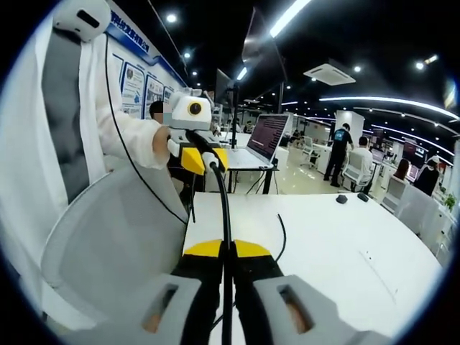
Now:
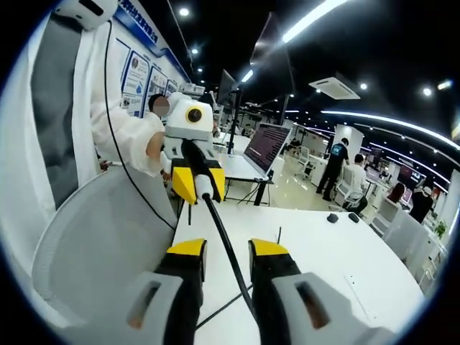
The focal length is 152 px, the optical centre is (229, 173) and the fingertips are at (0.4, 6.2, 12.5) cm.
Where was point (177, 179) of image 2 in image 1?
[186, 156]
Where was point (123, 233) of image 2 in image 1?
[136, 227]
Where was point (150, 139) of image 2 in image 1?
[154, 135]
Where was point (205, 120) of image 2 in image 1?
[204, 112]
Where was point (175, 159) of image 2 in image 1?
[182, 143]
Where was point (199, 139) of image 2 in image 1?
[201, 129]
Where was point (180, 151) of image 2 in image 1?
[185, 138]
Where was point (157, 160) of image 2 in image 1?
[164, 151]
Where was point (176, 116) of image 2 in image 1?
[179, 110]
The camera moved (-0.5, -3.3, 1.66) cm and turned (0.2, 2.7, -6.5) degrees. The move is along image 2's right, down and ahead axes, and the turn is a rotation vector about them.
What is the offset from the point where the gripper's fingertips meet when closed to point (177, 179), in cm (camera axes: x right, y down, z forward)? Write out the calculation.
Same point in image 1: (186, 156)
Lens distortion: small
Without the rotation = (186, 156) rotated by (-0.2, -2.7, 6.5) degrees = (180, 151)
Shift in y = 151 - 179 = -28 px
Pixels from centre = 151 - 173 = -22 px
Depth = (focal length · move down - pixels from centre · move ahead) / shift = (152 · (-3.3) - (-22) · 1.66) / (-28) = (-501.6 - (-36.52)) / (-28) = -465.08 / (-28) = 16.6 cm
Right of the camera ≈ -6.0 cm
Down from the camera ≈ 0.7 cm
From the fingertips = (right, down, depth) - fingertips = (-6.0, 0.7, 16.6) - (0.4, 6.2, 12.5) = (-6.4, -5.5, 4.1) cm
Would the fingertips close on that exact spot? no
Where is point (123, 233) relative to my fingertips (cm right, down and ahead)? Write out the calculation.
Same point in image 1: (136, 227)
Lens distortion: too large to triangulate
Depth by eye ≈ 24.4 cm
Right of the camera ≈ -22.3 cm
Down from the camera ≈ 12.8 cm
From the fingertips = (right, down, depth) - fingertips = (-22.3, 12.8, 24.4) - (0.4, 6.2, 12.5) = (-22.7, 6.6, 11.9) cm
Would the fingertips close on that exact spot? no
